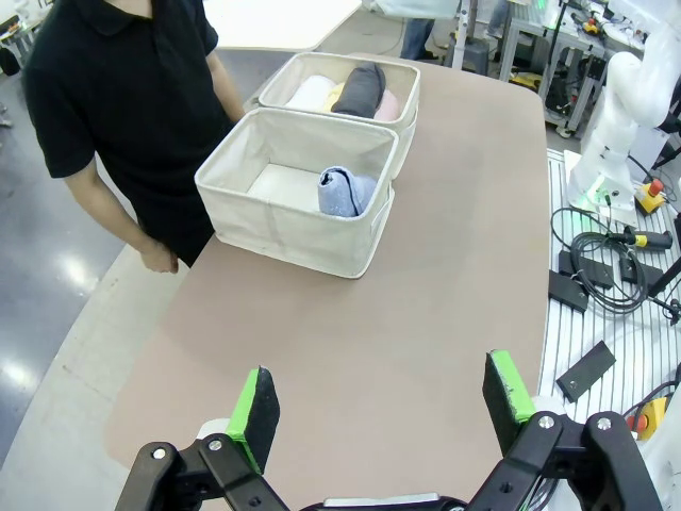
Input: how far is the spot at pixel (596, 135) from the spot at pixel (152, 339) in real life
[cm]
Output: 107.3 cm
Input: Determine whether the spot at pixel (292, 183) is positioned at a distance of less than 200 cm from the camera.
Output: yes
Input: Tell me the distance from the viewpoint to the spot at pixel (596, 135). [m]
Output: 0.791 m
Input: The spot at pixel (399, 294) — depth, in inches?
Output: 23.6 in
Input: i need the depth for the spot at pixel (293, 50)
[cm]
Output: 113.1 cm
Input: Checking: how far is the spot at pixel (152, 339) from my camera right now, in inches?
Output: 22.0 in
